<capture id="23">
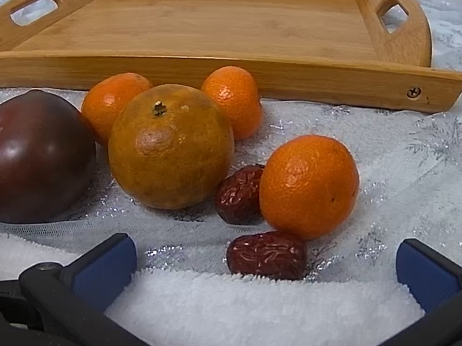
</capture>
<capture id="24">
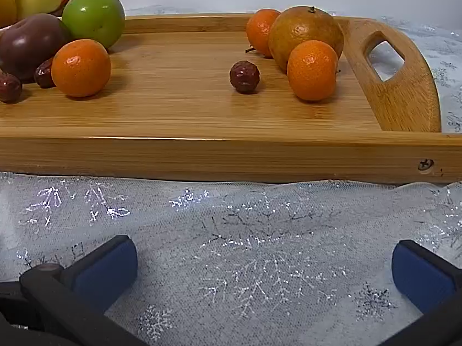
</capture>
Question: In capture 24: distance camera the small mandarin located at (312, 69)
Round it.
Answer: ~24 cm

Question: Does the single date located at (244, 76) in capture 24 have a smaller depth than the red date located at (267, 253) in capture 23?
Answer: nope

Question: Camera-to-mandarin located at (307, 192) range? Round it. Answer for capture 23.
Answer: ~14 cm

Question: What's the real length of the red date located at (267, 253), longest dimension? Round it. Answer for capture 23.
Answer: ~3 cm

